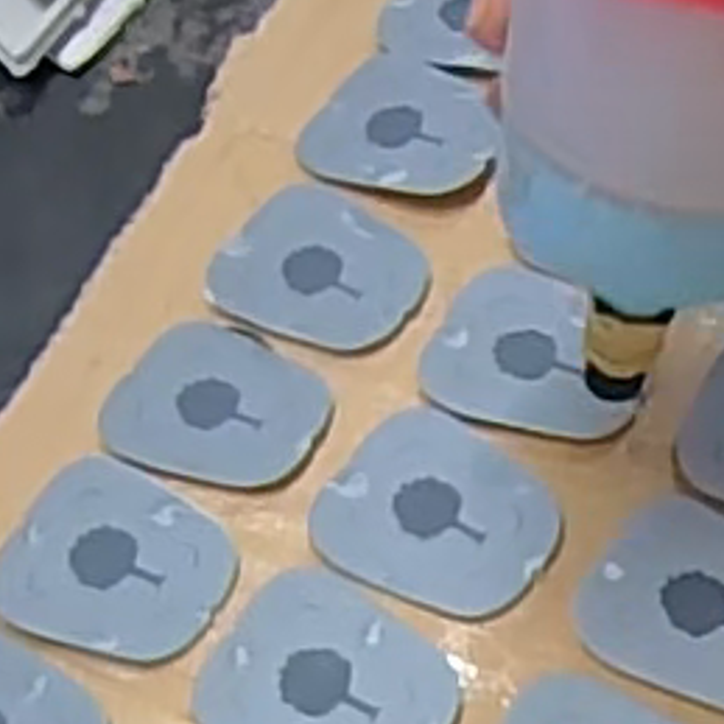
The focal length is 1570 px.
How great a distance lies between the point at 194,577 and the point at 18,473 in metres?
0.041

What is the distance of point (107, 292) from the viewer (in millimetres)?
303

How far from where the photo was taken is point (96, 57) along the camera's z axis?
34.7 centimetres

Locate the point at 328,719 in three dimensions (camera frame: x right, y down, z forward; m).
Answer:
(-0.005, 0.056, 0.243)

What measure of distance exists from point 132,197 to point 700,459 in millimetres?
126

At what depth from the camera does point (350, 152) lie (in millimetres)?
317

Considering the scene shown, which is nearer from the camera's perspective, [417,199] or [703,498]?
[703,498]

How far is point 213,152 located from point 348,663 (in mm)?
123

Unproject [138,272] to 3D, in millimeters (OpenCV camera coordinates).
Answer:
(-43, -17, 305)

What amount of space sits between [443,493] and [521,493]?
1.3 cm

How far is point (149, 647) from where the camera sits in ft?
0.830

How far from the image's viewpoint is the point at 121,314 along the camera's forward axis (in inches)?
11.77

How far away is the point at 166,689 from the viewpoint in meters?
0.249

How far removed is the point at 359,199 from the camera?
12.15 inches

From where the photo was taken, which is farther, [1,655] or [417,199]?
[417,199]

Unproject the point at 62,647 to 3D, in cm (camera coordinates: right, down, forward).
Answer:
(-4.9, 4.7, 25.3)

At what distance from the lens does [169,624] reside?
25.5 centimetres

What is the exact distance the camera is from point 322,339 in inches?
11.38

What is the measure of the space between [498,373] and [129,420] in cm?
6.6
